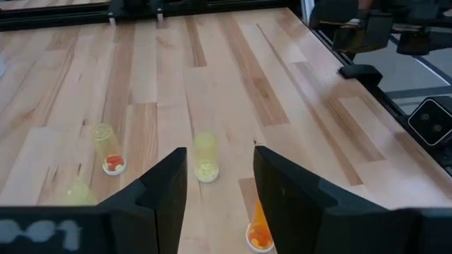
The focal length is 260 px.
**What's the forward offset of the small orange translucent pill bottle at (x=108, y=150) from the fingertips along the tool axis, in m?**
Roughly 0.148 metres ahead of the tips.

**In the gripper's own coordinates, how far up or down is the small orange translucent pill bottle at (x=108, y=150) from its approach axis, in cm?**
The gripper's vertical error to the small orange translucent pill bottle at (x=108, y=150), expressed in its own frame, is 7.6 centimetres down.

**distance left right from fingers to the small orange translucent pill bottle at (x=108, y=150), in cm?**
10.8 centimetres to the left to line up with the small orange translucent pill bottle at (x=108, y=150).

